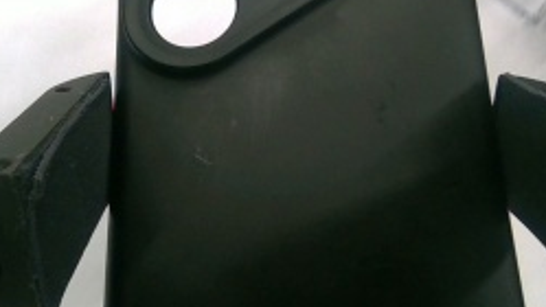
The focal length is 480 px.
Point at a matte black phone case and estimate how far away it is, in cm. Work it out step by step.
Position in the image: (312, 229)
Edges: (117, 94), (487, 94)
Size in pixels = 487 − 117 = 370 px
Physical size ≈ 7.5 cm
Distance from the camera = focal length × physical size ÷ size in pixels = 480 × 7.5 ÷ 370 = 9.7 cm
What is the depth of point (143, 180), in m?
0.093
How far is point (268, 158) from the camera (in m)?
0.092
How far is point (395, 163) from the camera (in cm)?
9.1
